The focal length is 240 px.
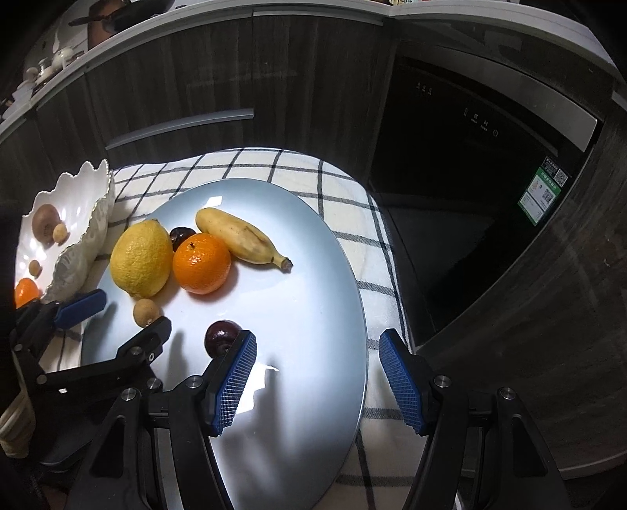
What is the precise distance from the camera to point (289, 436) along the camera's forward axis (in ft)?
0.405

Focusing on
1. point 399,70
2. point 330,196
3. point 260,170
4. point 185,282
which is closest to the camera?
point 185,282

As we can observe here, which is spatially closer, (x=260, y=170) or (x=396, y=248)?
(x=260, y=170)

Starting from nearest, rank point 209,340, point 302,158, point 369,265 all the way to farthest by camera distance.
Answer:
point 209,340
point 369,265
point 302,158

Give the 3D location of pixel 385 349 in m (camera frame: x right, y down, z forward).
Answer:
(0.033, 0.039, 0.112)

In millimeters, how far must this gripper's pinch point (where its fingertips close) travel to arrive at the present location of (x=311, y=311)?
47

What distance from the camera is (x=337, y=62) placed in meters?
0.507

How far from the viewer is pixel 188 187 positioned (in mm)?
268

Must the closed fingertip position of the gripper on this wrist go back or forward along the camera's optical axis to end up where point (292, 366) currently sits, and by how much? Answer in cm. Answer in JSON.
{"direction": "forward", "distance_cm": 2.4}

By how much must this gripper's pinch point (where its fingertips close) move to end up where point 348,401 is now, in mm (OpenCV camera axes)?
(17, 41, -2)

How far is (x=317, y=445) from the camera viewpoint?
116 mm

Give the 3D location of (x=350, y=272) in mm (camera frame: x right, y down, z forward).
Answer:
(24, 2, 175)

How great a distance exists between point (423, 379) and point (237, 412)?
4.68 inches

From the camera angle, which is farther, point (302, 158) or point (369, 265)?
point (302, 158)

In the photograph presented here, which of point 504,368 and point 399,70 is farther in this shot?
point 399,70

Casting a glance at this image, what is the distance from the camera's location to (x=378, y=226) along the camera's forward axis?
247mm

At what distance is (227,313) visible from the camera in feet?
0.568

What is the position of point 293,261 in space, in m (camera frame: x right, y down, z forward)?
(-0.020, -0.007, 0.201)

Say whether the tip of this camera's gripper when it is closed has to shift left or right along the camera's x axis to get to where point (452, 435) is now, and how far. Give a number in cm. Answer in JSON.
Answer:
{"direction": "right", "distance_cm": 3.6}

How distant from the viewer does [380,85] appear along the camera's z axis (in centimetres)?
57.1

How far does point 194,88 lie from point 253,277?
70.9 centimetres

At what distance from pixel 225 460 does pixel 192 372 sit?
66 millimetres

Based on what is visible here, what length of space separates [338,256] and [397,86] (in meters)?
0.621

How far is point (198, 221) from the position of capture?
0.658ft

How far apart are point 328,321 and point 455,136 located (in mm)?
419

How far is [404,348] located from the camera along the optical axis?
0.324 ft

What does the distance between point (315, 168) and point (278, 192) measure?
10.0 centimetres
